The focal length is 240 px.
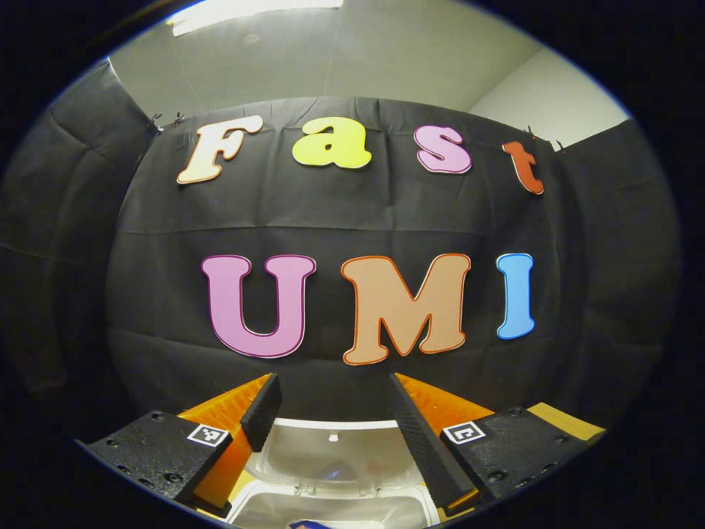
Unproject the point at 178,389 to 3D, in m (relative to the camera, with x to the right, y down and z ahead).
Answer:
(-0.499, 0.419, 0.442)

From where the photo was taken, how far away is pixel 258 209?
522mm

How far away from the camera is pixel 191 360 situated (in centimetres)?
46.7

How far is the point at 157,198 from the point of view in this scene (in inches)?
19.55

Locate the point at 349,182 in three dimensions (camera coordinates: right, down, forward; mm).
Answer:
(-5, -235, 556)

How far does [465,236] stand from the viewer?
560 millimetres

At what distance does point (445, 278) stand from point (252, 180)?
1.857 feet

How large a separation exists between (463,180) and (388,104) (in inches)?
16.01

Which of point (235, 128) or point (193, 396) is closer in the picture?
point (193, 396)

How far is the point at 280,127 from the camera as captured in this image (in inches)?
22.59

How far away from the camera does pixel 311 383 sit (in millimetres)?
506

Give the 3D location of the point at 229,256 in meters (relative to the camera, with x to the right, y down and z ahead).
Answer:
(-0.293, -0.024, 0.500)

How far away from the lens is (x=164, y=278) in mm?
476

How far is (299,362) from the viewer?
1.670 feet

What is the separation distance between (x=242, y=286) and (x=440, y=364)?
0.553m

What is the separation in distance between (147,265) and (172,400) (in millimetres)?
478

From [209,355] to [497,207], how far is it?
0.935 metres

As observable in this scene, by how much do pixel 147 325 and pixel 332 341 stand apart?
537mm

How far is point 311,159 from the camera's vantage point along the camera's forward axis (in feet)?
1.827
